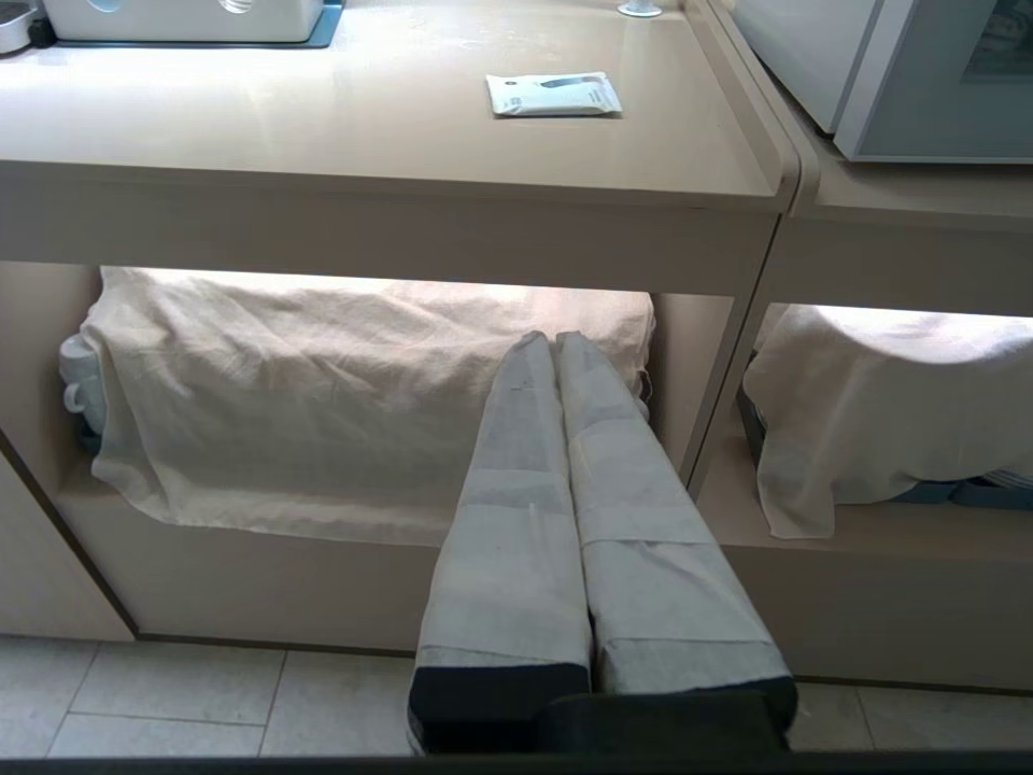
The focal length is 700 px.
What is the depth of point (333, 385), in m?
0.89
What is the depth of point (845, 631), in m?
1.05
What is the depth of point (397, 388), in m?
0.88
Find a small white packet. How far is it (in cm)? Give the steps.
Location: (576, 93)
Opposite edges: (491, 97), (615, 93)
Apparent size = sqrt((615 - 491)**2 + (97 - 93)**2) = 124 px
Physical size ~ 12.1 cm
Depth = focal length * physical size / apparent size = 700 * 12.1 / 124 = 68.3 cm
